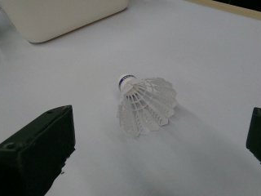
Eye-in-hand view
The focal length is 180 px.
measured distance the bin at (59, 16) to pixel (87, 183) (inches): 12
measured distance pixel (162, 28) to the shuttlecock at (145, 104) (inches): 8
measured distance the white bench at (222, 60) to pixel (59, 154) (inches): 10
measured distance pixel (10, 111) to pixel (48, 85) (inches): 2
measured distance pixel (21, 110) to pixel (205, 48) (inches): 11
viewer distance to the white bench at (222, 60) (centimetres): 25
